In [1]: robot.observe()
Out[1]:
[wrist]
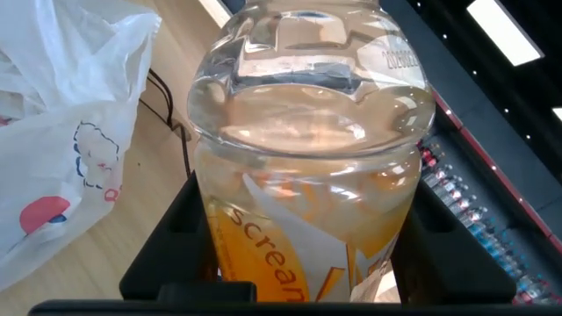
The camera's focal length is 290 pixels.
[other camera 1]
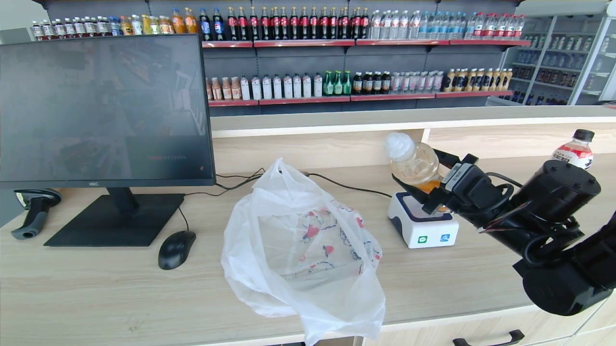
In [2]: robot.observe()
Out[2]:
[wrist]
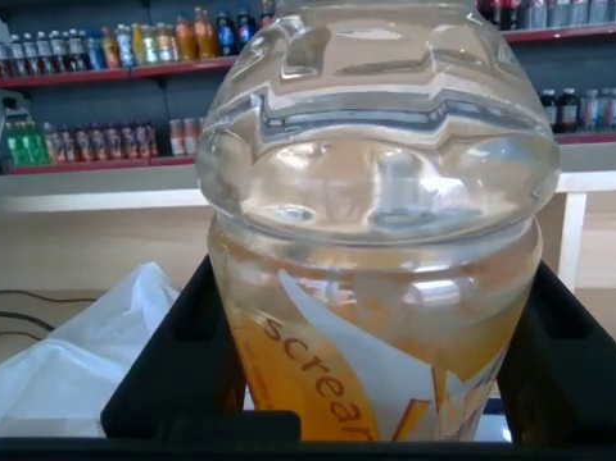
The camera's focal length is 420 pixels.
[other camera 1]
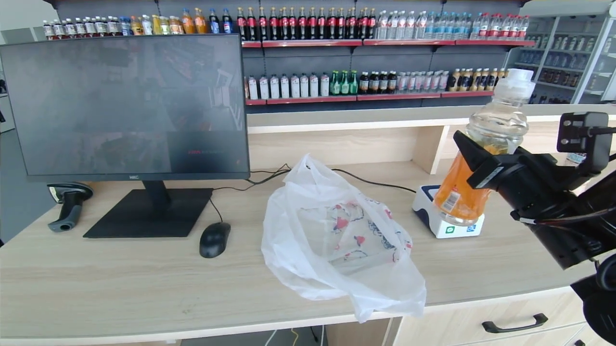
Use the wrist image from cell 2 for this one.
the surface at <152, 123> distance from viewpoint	2.0 m
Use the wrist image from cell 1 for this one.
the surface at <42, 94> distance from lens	0.2 m
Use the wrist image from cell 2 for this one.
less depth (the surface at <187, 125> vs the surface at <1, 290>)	The surface at <1, 290>
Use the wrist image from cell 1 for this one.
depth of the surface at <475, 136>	1.7 m
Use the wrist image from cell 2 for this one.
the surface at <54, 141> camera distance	1.9 m
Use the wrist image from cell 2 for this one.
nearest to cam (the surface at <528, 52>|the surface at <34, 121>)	The surface at <528, 52>
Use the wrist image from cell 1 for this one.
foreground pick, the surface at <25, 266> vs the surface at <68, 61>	The surface at <25, 266>
